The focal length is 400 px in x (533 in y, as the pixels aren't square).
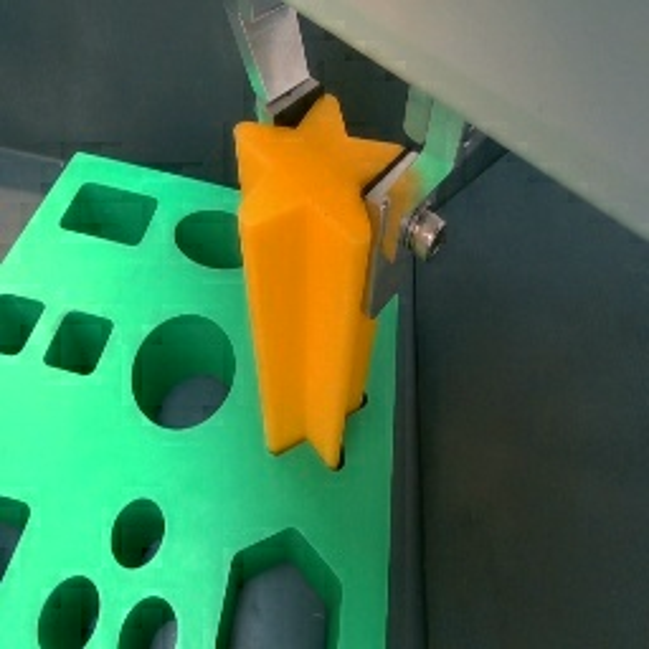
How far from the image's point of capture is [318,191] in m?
0.113

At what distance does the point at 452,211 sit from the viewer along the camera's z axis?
1.038ft

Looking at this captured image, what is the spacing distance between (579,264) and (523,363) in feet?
0.174

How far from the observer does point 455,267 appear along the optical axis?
0.951 ft

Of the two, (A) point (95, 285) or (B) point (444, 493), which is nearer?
(A) point (95, 285)

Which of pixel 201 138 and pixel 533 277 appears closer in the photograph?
pixel 533 277

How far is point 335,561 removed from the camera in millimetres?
148

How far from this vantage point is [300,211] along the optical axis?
112 millimetres

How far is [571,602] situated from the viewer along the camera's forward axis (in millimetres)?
165

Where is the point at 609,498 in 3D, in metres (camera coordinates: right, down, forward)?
(0.127, 0.057, 0.170)

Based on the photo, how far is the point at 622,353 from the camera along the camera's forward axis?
18.9 centimetres

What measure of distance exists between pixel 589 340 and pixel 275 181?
0.590 feet

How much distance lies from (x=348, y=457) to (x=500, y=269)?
0.158 m

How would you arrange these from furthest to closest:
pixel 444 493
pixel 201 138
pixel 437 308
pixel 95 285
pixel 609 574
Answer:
pixel 201 138, pixel 437 308, pixel 444 493, pixel 95 285, pixel 609 574

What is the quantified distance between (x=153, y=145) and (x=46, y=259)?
15.8 centimetres

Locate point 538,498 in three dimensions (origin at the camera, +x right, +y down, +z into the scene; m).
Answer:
(0.107, 0.063, 0.189)

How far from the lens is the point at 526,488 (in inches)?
7.70

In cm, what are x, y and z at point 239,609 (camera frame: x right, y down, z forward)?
(-2.9, 8.1, 14.8)

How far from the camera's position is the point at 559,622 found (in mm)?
165

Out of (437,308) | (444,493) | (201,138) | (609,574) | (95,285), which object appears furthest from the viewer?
(201,138)

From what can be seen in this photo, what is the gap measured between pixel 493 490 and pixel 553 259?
0.362ft

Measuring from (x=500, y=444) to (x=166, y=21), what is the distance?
1.011ft

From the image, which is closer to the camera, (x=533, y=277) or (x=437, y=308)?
(x=533, y=277)
